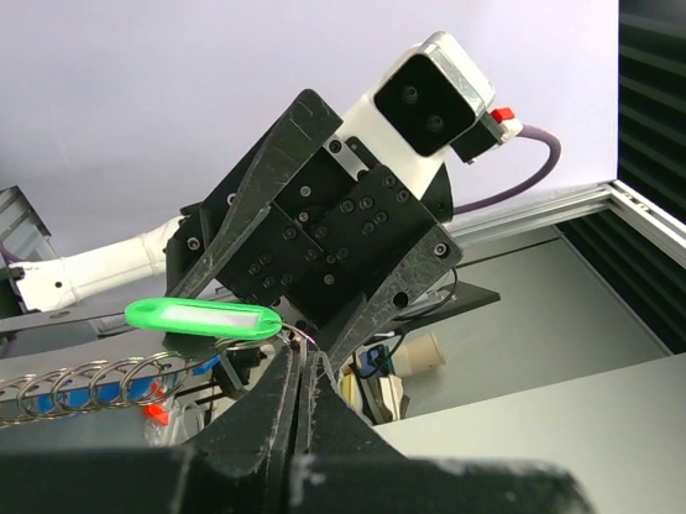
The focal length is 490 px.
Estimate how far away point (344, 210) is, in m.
0.23
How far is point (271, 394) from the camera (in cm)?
10.4
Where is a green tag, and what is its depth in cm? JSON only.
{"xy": [178, 315], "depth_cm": 14.5}
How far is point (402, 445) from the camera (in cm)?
259.5
